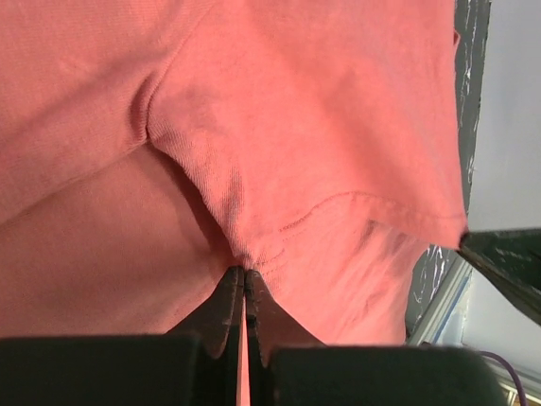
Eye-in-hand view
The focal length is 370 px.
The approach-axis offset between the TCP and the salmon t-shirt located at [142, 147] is 13mm.
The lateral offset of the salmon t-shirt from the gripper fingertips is 32mm to the left.
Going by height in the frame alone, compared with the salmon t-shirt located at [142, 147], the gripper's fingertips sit lower.
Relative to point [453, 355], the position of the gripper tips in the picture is higher.
